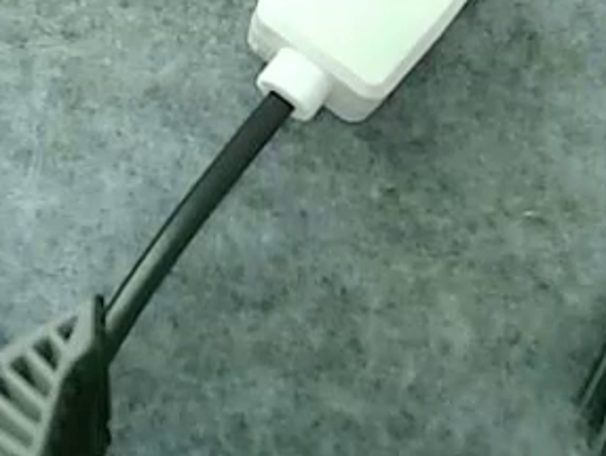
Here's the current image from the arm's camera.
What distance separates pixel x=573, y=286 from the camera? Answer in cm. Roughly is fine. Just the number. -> 17
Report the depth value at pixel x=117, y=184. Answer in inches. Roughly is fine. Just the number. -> 6
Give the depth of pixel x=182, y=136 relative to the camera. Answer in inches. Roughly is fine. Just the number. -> 6
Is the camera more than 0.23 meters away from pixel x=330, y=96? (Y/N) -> N
